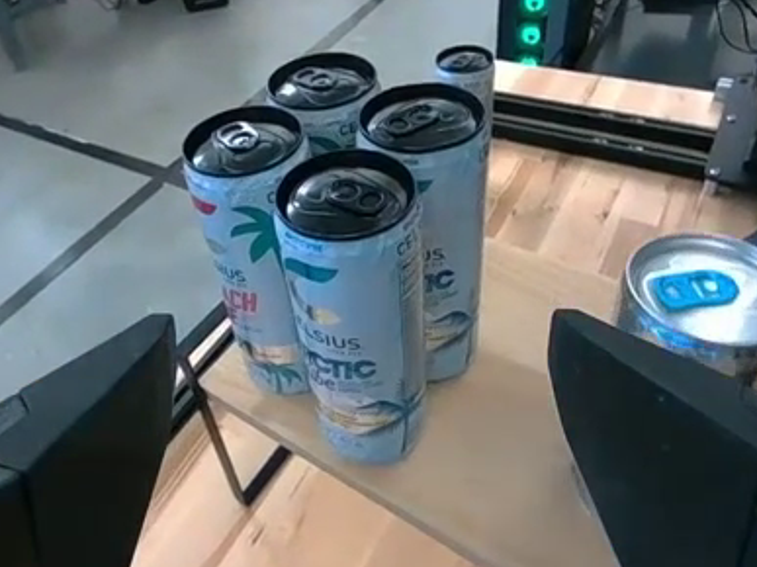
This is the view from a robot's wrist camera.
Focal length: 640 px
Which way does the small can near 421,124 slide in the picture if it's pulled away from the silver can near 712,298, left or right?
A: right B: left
B
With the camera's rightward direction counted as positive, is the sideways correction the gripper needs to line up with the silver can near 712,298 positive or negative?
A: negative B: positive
B
